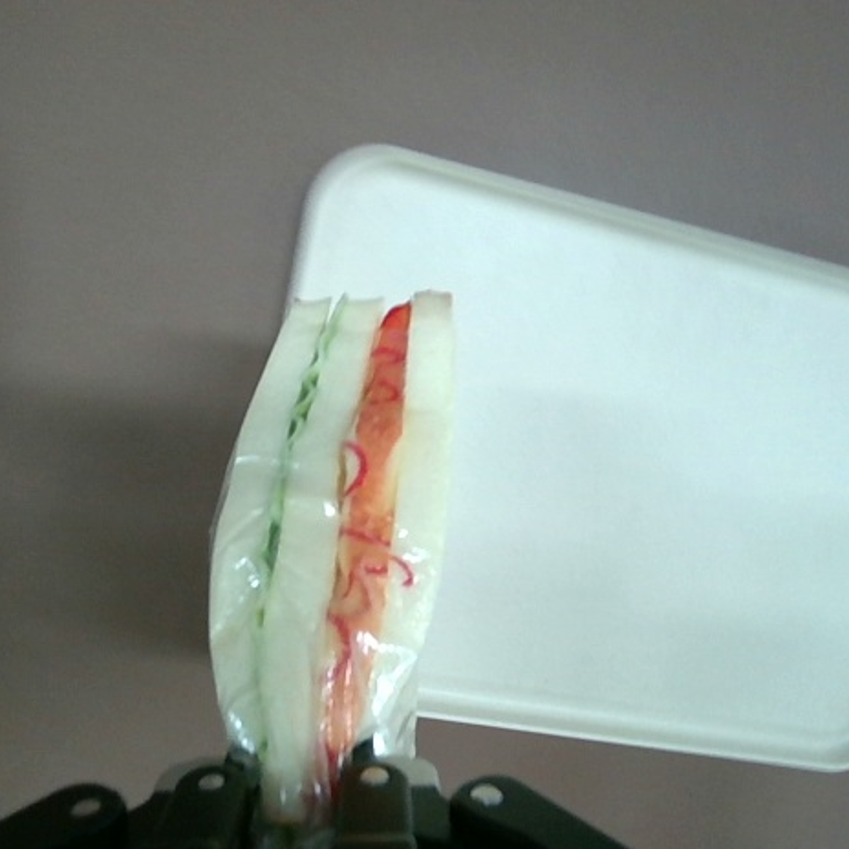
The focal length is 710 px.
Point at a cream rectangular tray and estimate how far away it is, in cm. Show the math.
Pixel: (721, 438)
Edges: (539, 730), (676, 224)
Apparent size = √((676 − 539)² + (730 − 224)²) = 524 px
Physical size ≈ 26.9 cm
Depth = focal length × physical size ÷ apparent size = 710 × 26.9 ÷ 524 = 36.4 cm
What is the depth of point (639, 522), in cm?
36.6
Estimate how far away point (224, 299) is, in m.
0.323
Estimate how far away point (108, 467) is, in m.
0.329
